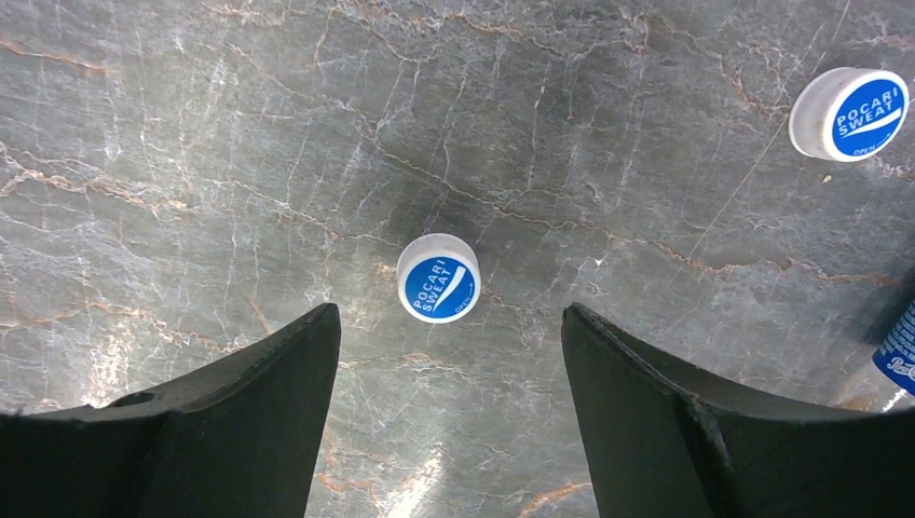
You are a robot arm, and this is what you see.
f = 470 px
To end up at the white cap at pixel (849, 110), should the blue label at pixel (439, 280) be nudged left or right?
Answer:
right
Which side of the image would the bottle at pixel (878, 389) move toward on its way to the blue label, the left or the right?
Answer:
left
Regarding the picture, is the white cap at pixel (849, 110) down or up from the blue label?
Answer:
up
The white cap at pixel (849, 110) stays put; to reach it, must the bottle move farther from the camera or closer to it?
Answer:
closer
